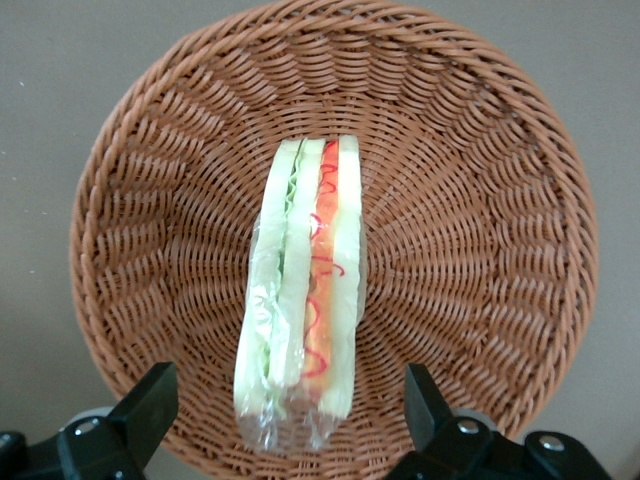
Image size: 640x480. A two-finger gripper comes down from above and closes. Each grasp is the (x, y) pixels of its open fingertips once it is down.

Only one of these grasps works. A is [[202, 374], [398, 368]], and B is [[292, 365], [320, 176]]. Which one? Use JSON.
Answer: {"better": "A", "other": "finger_hits_object"}

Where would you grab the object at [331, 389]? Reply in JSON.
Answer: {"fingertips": [[225, 273], [389, 280]]}

